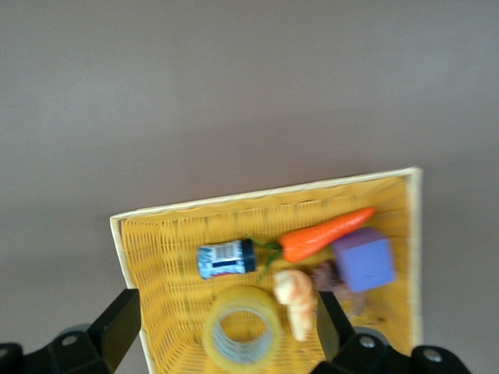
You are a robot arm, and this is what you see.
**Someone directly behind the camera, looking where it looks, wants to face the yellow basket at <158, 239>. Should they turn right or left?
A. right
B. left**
B

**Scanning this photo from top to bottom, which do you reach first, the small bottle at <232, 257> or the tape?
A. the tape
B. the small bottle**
B

